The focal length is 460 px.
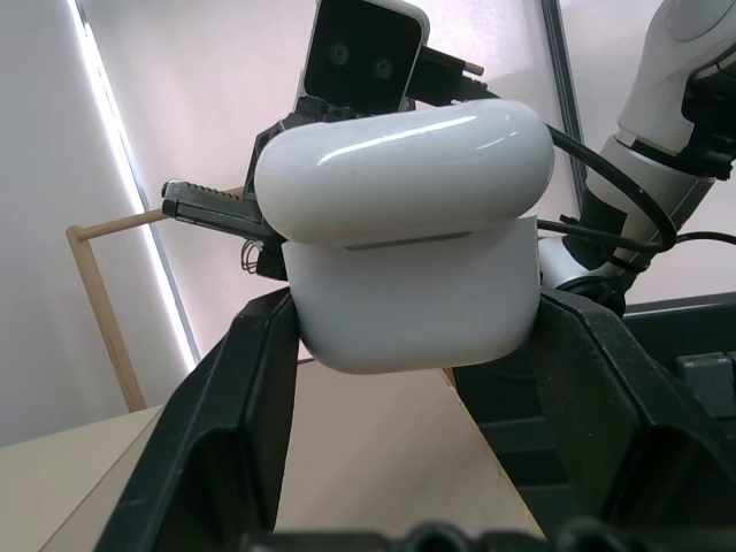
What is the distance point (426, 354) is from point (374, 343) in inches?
0.42

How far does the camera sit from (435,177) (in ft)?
0.233

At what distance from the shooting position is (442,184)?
72 mm

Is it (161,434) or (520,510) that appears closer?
(161,434)

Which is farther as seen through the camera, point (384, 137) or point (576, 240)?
point (576, 240)

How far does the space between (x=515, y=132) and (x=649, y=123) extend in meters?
0.238

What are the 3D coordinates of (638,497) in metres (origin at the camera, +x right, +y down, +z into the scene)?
(0.039, 0.032, 0.064)

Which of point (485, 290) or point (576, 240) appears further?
point (576, 240)

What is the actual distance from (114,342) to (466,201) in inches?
41.87

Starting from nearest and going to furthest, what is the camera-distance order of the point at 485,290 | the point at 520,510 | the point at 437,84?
the point at 485,290, the point at 437,84, the point at 520,510

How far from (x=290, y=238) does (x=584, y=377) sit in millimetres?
54

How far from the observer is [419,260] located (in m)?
0.086

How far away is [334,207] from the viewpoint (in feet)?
0.242

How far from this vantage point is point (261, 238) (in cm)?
15.6

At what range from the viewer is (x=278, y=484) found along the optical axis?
7.6cm

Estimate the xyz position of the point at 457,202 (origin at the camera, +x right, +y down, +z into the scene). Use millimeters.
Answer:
(15, -12, 73)

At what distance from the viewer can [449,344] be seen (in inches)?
3.53

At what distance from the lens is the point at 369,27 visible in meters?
0.167

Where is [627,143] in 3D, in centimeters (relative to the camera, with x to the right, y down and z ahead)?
(15.7, -8.2, 26.8)

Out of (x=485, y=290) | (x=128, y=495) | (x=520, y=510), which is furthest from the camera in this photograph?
(x=520, y=510)

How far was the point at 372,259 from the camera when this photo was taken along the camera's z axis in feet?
0.284
